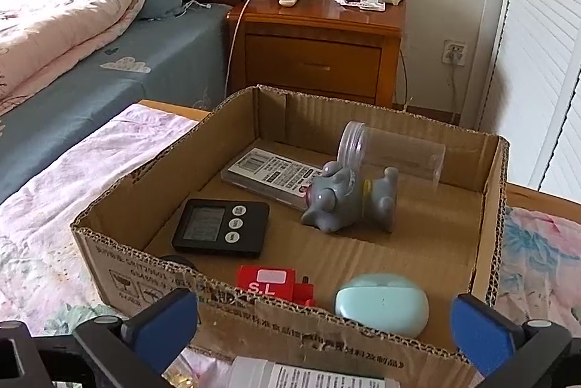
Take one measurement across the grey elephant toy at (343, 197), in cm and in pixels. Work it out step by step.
Actual span ≈ 7.1 cm
Opposite edges: (306, 193), (395, 203)
Apparent span = sqrt((395 - 306)^2 + (203 - 193)^2) = 90 px
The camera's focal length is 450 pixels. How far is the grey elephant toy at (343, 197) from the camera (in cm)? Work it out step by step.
Depth = focal length * actual span / apparent span = 450 * 7.1 / 90 = 35.5 cm
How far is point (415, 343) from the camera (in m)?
0.198
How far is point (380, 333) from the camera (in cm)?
20.1
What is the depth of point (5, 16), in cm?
84.4
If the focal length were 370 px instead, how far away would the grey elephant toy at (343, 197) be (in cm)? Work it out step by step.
Depth = focal length * actual span / apparent span = 370 * 7.1 / 90 = 29.2 cm
